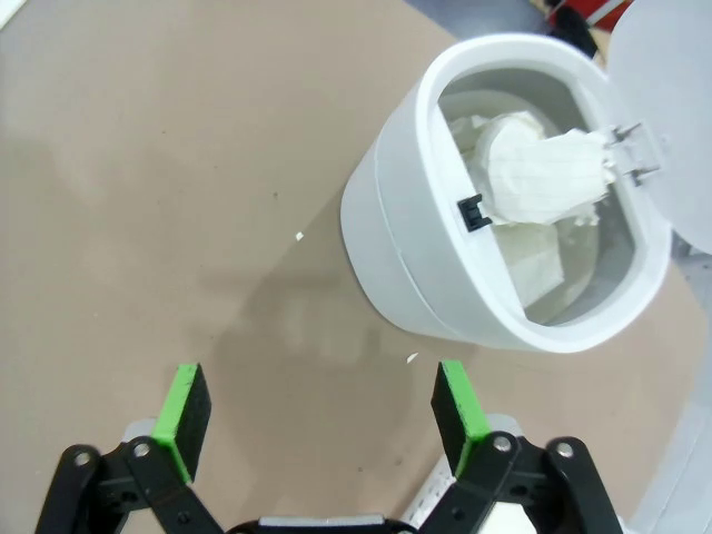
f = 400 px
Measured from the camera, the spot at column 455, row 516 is 7.4 cm away.
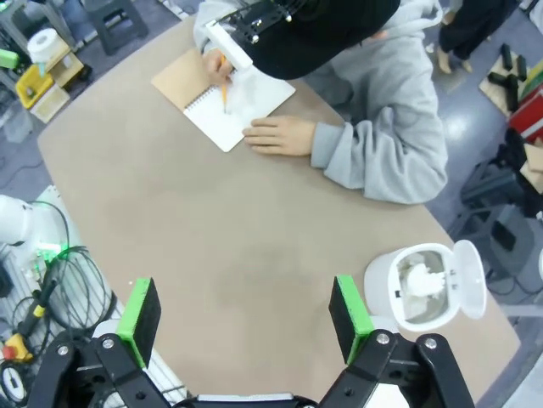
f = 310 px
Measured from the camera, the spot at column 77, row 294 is 69.1 cm away.
